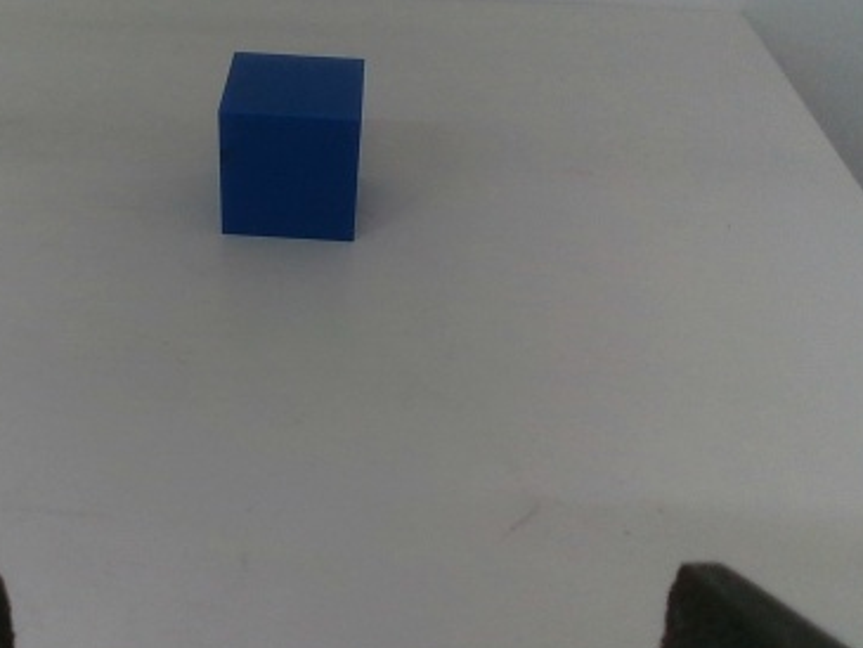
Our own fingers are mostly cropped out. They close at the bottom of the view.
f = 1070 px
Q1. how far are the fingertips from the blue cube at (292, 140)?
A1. 0.285 meters

